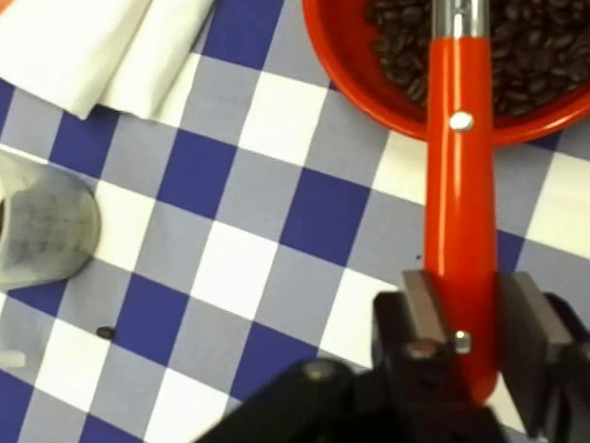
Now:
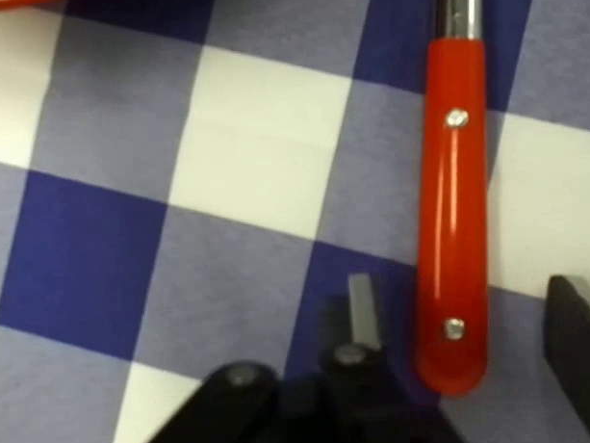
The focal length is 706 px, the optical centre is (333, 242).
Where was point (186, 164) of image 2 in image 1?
[537, 216]
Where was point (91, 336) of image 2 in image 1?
hidden
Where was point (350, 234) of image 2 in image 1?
out of view
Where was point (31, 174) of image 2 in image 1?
hidden
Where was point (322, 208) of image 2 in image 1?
out of view
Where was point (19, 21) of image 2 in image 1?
hidden
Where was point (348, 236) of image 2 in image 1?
out of view
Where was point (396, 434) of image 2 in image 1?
on the gripper
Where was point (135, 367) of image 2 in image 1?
hidden
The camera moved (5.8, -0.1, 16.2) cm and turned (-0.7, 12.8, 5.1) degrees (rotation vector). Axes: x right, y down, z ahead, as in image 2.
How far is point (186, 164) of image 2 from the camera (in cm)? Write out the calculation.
Same point in image 1: (537, 216)
Lens distortion: small
Corrected for the turn = (537, 216) rotated by (0.7, -12.8, -5.1) degrees = (371, 198)
Parallax in x = 371 - 186 = 185 px
Pixels from centre = 371 - 333 = 38 px
Depth = (focal length * move right - pixels from centre * move ahead) / parallax = (706 * 5.8 - 38 * 16.2) / 185 = (4094.8 - 615.6) / 185 = 3479.2 / 185 = 18.8 cm
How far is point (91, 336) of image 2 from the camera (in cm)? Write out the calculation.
Same point in image 1: hidden, so can't triangulate
Estimated depth: about 18.9 cm
